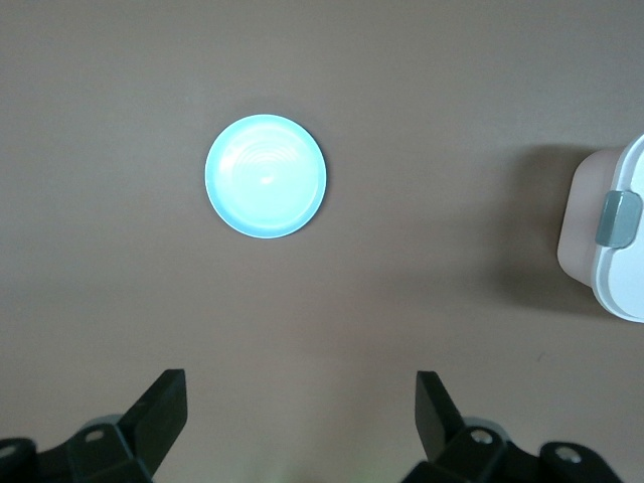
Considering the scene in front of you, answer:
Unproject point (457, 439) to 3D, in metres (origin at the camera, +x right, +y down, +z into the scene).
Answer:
(0.037, 0.054, 0.108)

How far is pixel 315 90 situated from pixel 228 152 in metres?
0.160

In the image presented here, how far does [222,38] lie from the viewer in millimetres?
573

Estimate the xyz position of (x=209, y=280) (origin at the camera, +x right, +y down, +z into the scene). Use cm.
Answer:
(-18.8, 5.6, 63.7)

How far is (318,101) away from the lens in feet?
1.912

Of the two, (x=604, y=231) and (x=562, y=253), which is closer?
(x=604, y=231)

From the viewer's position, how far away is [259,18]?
567 millimetres

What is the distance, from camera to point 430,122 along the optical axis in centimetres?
58.1

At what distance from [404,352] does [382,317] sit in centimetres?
7.1

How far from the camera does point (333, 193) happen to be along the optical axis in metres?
0.605

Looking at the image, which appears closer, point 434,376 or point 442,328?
point 434,376

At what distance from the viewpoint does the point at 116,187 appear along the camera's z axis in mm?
617

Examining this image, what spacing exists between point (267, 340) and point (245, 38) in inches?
18.54

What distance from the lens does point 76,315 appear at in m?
0.658

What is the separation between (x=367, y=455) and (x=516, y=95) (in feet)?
2.080

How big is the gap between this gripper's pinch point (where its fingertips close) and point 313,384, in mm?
526

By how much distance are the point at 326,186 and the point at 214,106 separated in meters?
0.209

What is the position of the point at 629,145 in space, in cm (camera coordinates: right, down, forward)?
(34.4, -11.3, 43.7)

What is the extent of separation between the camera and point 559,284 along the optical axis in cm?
61.4

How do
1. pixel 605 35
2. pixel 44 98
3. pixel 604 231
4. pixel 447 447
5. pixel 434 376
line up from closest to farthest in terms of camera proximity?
pixel 447 447, pixel 434 376, pixel 604 231, pixel 605 35, pixel 44 98

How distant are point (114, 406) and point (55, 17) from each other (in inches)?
24.94

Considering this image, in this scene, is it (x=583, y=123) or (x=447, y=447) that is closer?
(x=447, y=447)

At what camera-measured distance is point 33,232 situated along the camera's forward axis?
0.636 metres

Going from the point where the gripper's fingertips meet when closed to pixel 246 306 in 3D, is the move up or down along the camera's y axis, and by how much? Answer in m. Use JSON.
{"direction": "down", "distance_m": 0.037}

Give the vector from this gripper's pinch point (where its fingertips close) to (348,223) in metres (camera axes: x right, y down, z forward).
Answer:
(0.047, -0.097, 0.448)

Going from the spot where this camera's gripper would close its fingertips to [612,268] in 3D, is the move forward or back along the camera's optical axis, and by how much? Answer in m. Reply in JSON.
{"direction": "forward", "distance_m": 0.294}

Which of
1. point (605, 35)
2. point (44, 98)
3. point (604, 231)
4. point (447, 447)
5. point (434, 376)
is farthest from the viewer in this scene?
point (44, 98)
